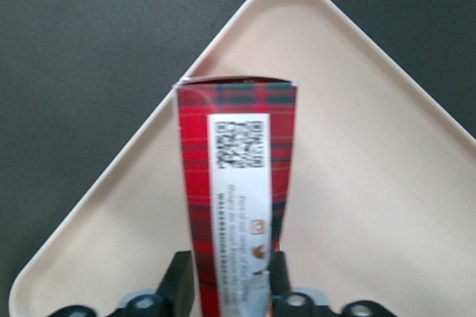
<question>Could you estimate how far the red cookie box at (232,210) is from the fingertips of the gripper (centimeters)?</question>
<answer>The fingertips are 5.6 cm from the red cookie box at (232,210).</answer>
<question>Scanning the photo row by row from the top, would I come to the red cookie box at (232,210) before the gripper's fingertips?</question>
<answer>Yes.</answer>
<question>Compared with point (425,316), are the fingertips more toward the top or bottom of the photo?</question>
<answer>The fingertips are closer to the top edge than point (425,316).</answer>
